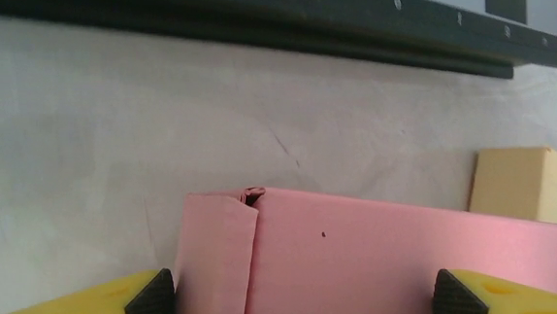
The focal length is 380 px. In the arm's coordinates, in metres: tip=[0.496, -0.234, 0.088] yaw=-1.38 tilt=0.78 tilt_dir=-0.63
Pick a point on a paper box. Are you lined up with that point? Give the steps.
Paper box: at (336, 281)
Where the gripper would land if lowered vertically: (304, 290)
Offset right in the image ≈ 0.002 m
Offset up in the image ≈ 0.005 m
Image right, in the arm's axes = (cos(yaw), sin(yaw)) = (cos(-1.38), sin(-1.38)) = (0.190, -0.982)
Image up, in the arm's axes = (-sin(yaw), cos(yaw)) = (0.982, 0.190)
Move = offset right × image right + offset up × image up = 0.002 × (0.190, -0.982) + 0.005 × (0.982, 0.190) = (0.005, -0.001) m
New position = tip + move = (0.496, -0.234) + (0.005, -0.001) = (0.501, -0.235) m
Distance to move = √(0.005² + (-0.001)²) = 0.005 m
Lined up (within 0.02 m)? 0.005 < 0.02, so yes
